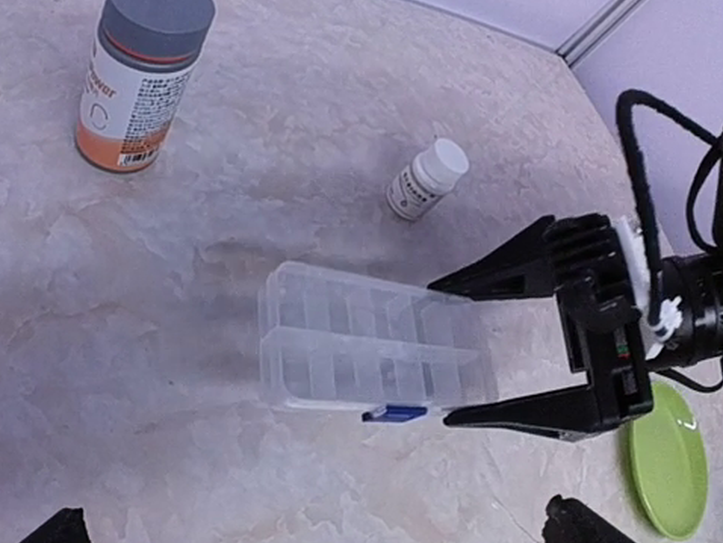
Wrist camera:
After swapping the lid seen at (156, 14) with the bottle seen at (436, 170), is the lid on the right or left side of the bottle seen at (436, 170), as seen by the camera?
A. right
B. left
A.

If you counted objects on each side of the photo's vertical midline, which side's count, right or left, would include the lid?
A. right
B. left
B.

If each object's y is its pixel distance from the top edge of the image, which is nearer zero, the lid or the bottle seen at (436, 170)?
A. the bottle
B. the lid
B.

